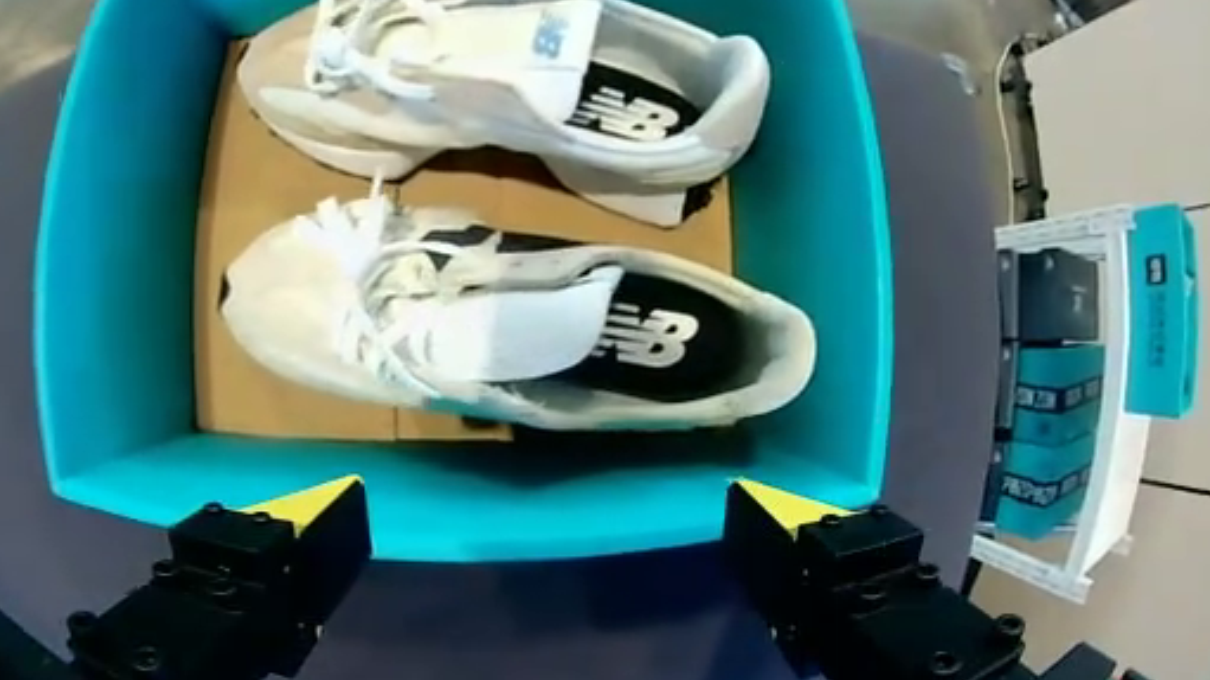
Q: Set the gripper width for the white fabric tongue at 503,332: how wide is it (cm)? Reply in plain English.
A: The white fabric tongue at 503,332 is approximately 3.2 cm in width.
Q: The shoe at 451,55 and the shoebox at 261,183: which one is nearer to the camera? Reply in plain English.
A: Between the shoe at 451,55 and the shoebox at 261,183, the one more in the foreground is the shoe.
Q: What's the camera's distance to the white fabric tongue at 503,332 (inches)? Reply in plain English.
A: From where the picture was taken, the white fabric tongue at 503,332 is about 6.9 in away.
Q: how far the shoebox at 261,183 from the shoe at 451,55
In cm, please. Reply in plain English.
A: The vector from the shoebox at 261,183 to the shoe at 451,55 has a length of 16.2 cm.
